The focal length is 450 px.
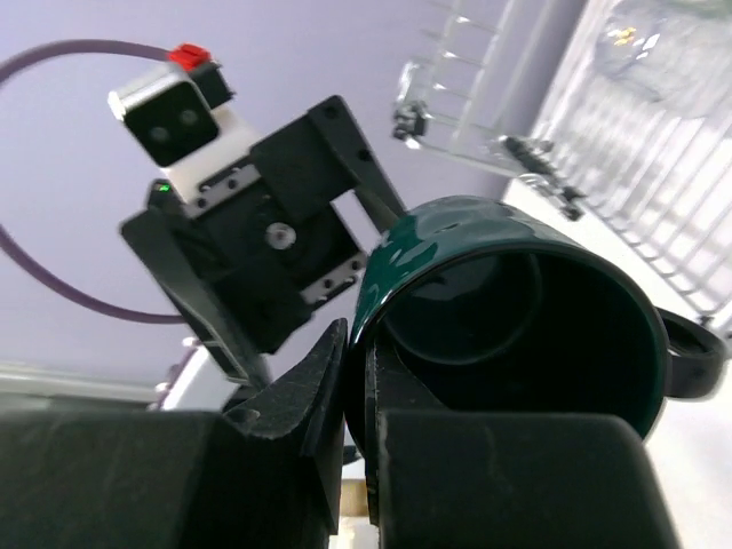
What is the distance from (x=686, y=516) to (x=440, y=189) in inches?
21.24

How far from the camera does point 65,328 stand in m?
0.756

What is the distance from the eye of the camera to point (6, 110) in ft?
1.954

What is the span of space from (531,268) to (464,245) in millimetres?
82

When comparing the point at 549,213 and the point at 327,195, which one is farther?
the point at 549,213

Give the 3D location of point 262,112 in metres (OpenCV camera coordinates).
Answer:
(-0.165, -0.233, 0.654)

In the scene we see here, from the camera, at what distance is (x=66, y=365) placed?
0.790 meters

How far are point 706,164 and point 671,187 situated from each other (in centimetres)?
3.6

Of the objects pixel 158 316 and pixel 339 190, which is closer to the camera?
pixel 339 190

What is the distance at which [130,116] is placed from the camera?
226mm

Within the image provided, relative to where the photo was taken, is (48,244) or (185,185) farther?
(48,244)

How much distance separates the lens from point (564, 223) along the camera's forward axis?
584mm

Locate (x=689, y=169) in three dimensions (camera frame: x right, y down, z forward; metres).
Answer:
(0.297, -0.097, 0.419)

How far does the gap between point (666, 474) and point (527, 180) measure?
30.3 cm

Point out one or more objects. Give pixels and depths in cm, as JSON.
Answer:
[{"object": "mug", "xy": [515, 332], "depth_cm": 19.9}]

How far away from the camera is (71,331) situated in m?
0.761

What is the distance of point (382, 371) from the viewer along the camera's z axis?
95 mm

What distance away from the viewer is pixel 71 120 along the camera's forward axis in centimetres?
61.4
